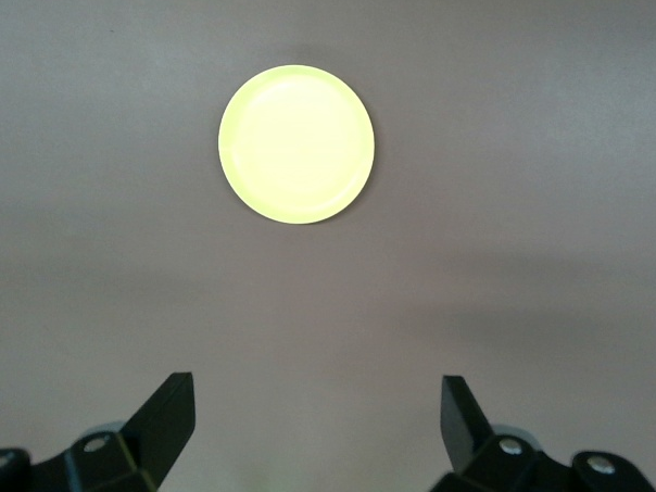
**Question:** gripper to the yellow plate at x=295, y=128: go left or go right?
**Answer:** left

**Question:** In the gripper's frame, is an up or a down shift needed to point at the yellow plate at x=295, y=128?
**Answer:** up

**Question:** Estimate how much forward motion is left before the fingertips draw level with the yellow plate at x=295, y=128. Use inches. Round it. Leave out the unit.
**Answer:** 14

